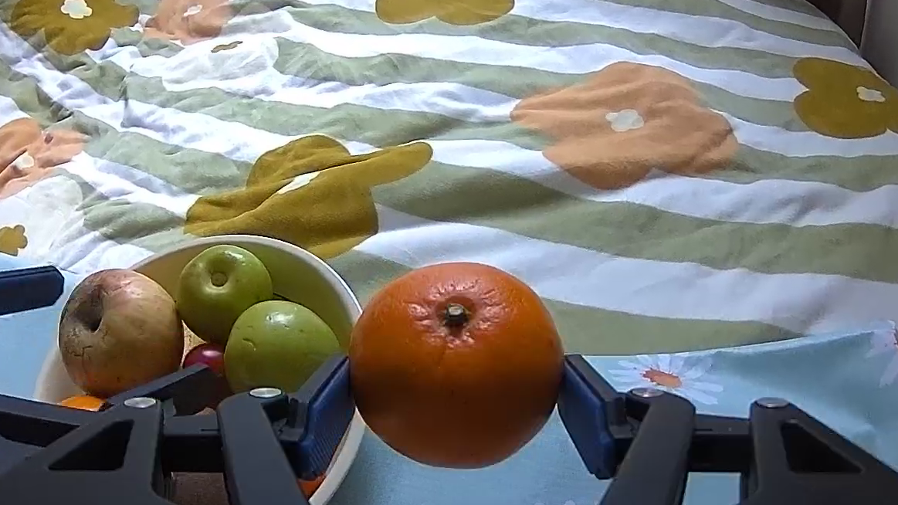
Would the wrinkled brown apple need a longer hook than the large round orange at (455, 348) to pull it in to the camera? yes
Would moving the wrinkled brown apple leftward in the camera view bring it horizontally closer to the large round orange at (455, 348)? no
With columns numbered from the left edge, is the column shift that would bring the wrinkled brown apple to the centre positive or negative? positive
Which of the large round orange at (455, 348) or the wrinkled brown apple could the wrist camera touch with a shorter straight move? the large round orange
